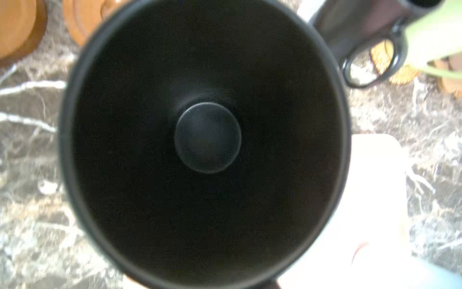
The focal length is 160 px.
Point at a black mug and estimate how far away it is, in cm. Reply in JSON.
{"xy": [206, 129], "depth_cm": 14.2}
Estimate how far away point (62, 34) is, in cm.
17.8
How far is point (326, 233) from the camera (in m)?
0.226
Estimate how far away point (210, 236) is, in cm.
7.4
